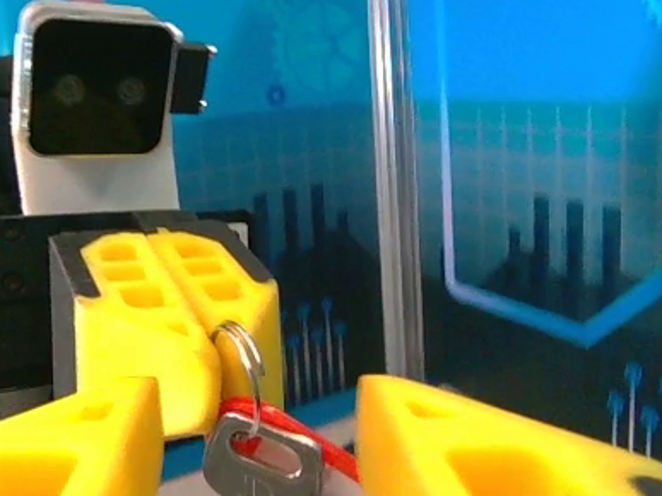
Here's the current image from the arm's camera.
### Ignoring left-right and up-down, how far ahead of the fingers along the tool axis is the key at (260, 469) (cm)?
1.9 centimeters.

